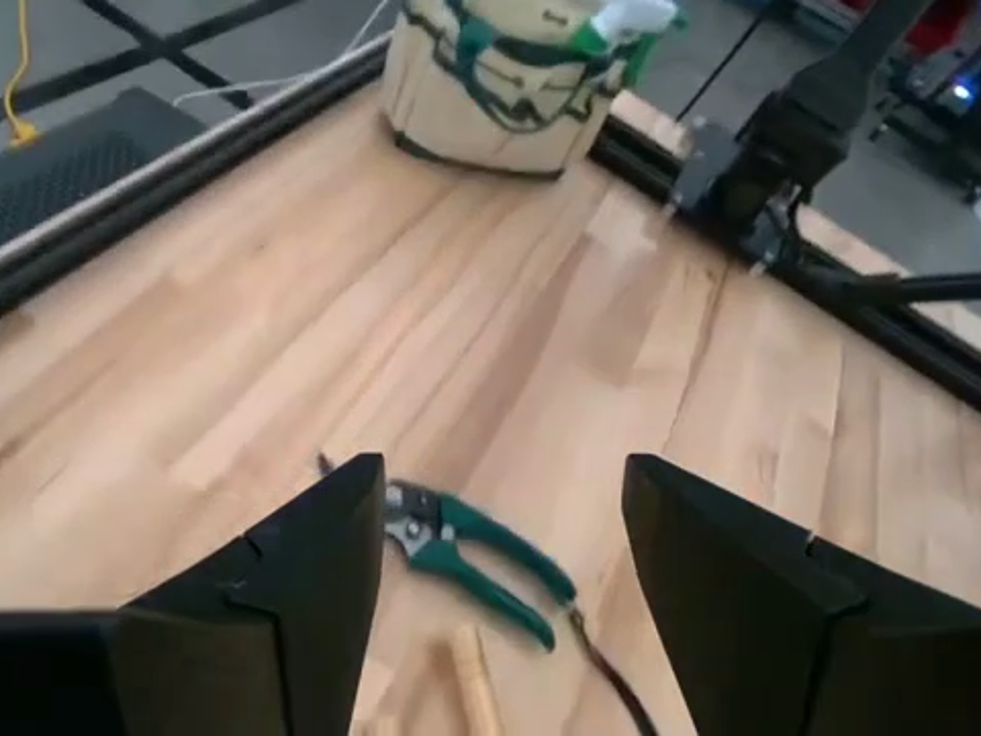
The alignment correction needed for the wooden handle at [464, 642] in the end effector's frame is 0.3 cm left and 18.9 cm down.
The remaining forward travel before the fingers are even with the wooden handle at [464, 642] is 17.4 cm.
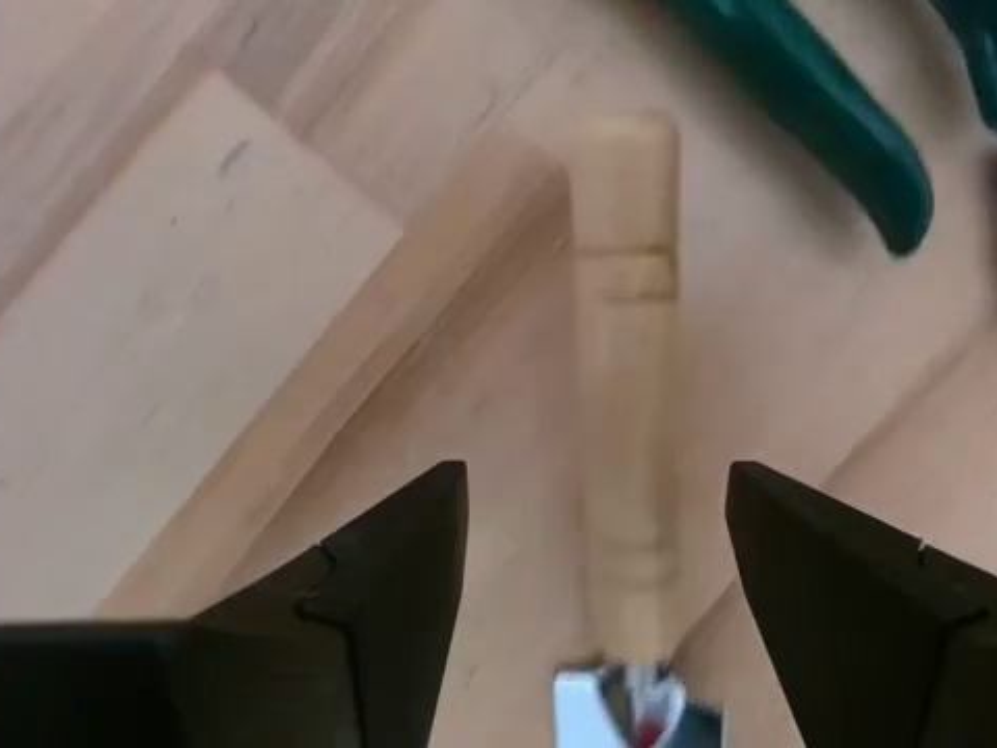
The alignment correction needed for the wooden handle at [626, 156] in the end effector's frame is 0.2 cm right and 5.2 cm up.
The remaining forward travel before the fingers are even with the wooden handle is 0.7 cm.
